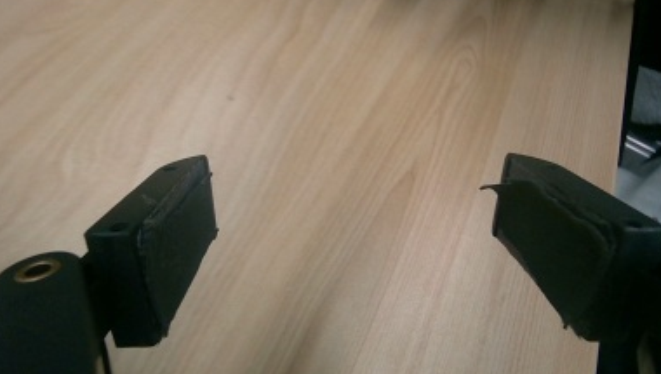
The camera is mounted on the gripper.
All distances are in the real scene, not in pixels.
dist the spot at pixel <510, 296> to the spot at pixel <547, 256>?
approx 12.7 cm
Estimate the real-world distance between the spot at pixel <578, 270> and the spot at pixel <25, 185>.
Around 22.3 cm, point to point.
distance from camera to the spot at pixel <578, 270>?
Roughly 7.4 cm.
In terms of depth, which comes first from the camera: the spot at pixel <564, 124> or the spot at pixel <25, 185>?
The spot at pixel <25, 185>, I think.
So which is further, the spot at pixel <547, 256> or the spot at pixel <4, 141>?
The spot at pixel <4, 141> is deeper.
